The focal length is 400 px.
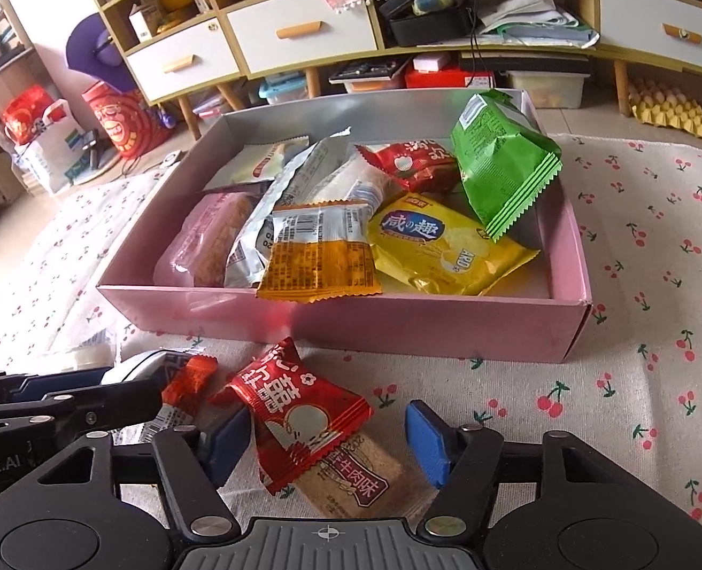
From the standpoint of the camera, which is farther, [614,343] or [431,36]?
[431,36]

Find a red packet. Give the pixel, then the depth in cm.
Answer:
(302, 410), 14.3 cm

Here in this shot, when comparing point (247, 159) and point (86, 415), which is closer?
point (86, 415)

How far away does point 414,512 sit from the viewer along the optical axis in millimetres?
135

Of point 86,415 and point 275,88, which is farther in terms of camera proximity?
point 275,88

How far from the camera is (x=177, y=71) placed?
97.6 cm

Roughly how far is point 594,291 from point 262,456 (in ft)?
0.583

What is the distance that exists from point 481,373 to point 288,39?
986mm

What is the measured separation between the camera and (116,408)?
0.120 m

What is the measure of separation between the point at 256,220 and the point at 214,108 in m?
1.100

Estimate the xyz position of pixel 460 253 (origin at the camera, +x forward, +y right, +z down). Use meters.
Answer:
(0.185, 0.052, -0.015)

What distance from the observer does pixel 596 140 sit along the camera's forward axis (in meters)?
0.260

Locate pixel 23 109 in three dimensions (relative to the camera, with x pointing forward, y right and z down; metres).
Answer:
(1.106, -1.319, -0.762)

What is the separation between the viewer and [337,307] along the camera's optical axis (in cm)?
16.1

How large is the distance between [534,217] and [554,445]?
17.4 cm

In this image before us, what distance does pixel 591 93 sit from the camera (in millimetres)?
874

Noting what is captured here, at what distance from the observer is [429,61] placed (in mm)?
864

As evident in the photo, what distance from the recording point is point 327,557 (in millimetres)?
47
